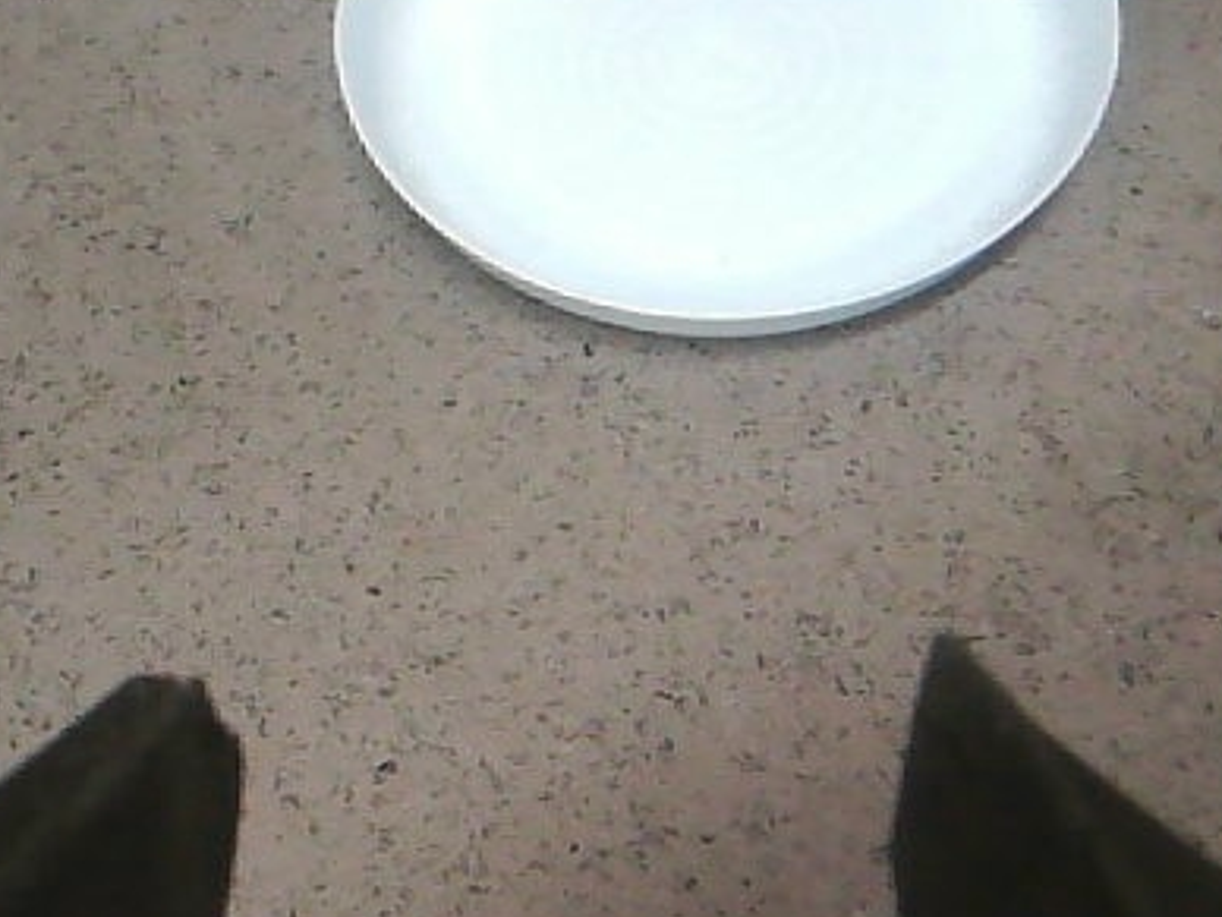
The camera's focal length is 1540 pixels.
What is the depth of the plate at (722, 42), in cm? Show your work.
Physical span ≈ 18.2 cm
Opposite edges: (335, 44), (1116, 44)
Apparent span = 1116 - 335 = 781 px
Depth = focal length · physical span / apparent span = 1540 · 18.2 / 781 = 35.9 cm
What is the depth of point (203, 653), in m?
0.31
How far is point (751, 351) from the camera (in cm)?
33.9
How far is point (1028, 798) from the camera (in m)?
0.10
